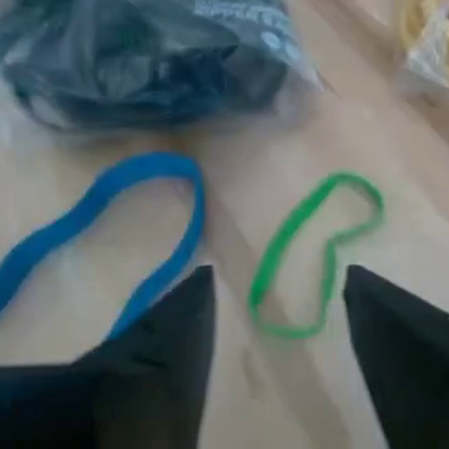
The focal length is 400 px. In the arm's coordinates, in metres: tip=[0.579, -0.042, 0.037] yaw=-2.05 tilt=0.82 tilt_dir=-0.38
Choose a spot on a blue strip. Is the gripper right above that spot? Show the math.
Blue strip: pixel (152, 166)
Spot straight below the gripper: (289, 325)
Offset right in the picture ~ -0.056 m
Offset up in the picture ~ 0.067 m
Picture right, in the arm's axes = (cos(yaw), sin(yaw)) = (cos(-2.05), sin(-2.05)) = (-0.461, -0.887)
Picture up, in the arm's axes = (-sin(yaw), cos(yaw)) = (0.887, -0.461)
Move = offset right * picture right + offset up * picture up = -0.056 * (-0.461, -0.887) + 0.067 * (0.887, -0.461) = (0.085, 0.019) m
Target = tip + move = (0.579, -0.042) + (0.085, 0.019) = (0.664, -0.023) m
Distance to move = sqrt(0.085**2 + 0.019**2) = 0.087 m
Lined up (within 0.02 m)? 0.087 >= 0.02, so no
